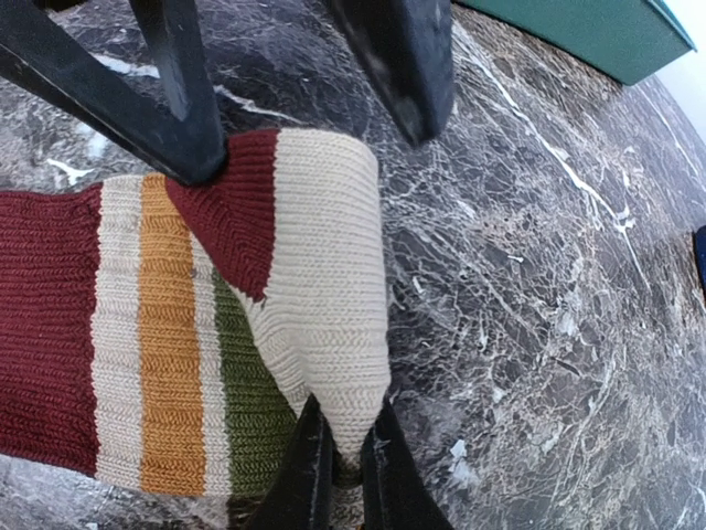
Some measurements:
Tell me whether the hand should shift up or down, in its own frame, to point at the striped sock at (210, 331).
up
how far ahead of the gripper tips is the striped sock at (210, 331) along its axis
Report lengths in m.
0.014 m
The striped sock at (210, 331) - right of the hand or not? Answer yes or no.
no
